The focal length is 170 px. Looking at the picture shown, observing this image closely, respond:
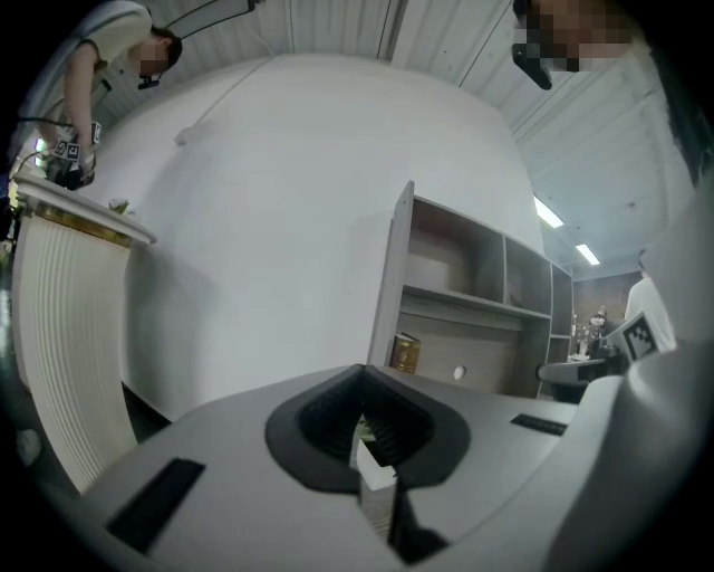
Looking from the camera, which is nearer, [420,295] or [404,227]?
[404,227]

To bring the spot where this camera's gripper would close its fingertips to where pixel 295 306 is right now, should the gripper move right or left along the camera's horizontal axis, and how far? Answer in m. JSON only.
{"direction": "left", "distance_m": 0.185}

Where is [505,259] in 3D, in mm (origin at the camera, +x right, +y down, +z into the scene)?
(419, -72, 389)

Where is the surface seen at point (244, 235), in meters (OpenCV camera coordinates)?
(-0.348, -0.152, 0.446)

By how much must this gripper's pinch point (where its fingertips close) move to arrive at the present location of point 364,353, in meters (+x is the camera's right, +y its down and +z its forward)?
(0.007, 0.140, 0.345)

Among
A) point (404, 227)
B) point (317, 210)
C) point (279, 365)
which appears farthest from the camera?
point (317, 210)

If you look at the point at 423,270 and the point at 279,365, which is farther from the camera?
the point at 423,270

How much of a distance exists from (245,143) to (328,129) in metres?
0.336

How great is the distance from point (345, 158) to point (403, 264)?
464 millimetres

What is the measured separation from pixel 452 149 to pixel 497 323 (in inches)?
30.49

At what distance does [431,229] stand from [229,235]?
0.630 m

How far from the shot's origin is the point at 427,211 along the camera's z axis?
406 mm

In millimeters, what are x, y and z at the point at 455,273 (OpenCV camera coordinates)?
(316, -39, 507)

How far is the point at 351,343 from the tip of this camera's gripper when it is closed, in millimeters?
363

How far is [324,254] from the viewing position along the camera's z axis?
0.472 m

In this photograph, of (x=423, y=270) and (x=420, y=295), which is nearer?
(x=420, y=295)

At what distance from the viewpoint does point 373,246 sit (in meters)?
0.493

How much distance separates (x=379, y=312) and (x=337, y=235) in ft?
0.830

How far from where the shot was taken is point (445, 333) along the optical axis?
47.5cm

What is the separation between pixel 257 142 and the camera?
0.481 m

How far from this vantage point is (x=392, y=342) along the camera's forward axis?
0.321 metres

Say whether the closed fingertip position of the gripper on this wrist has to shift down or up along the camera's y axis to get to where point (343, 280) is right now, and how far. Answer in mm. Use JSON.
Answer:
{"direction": "up", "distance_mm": 65}

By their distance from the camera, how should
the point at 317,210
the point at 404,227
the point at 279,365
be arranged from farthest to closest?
the point at 317,210 → the point at 279,365 → the point at 404,227

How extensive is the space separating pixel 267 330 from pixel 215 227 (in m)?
0.376

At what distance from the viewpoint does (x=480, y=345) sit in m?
0.491

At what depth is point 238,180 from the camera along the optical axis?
0.458 metres

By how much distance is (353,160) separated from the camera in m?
0.517
